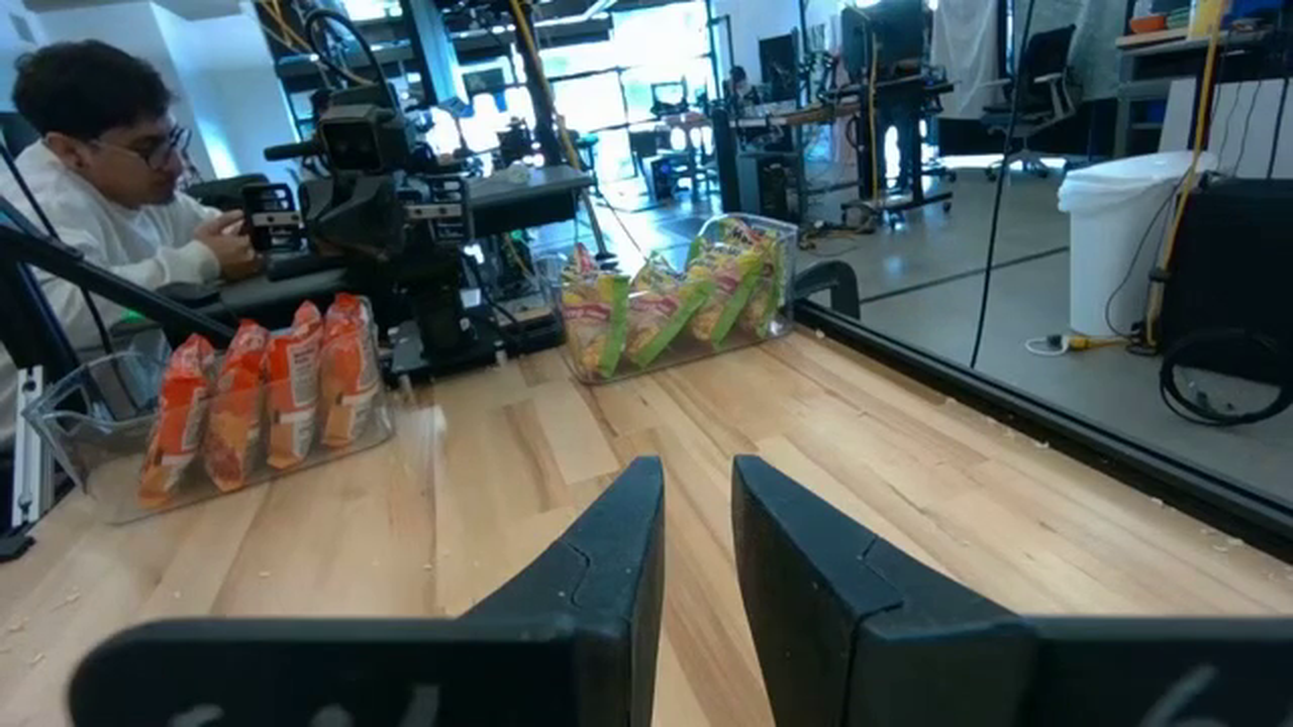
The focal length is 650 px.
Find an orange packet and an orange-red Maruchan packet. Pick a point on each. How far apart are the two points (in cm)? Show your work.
Orange packet: pixel (293, 346), depth ≈ 55.4 cm
Orange-red Maruchan packet: pixel (186, 380), depth ≈ 52.9 cm
Gap in the image plane ≈ 8.1 cm
Depth gap = 55.4 - 52.9 = 2.5 cm
Straight-line distance = √(gap in the image plane² + depth gap²) = √(8.1² + 2.5²) = 8.5 cm
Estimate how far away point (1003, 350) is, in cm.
263.3
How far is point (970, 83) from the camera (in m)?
4.282
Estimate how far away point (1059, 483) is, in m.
0.386
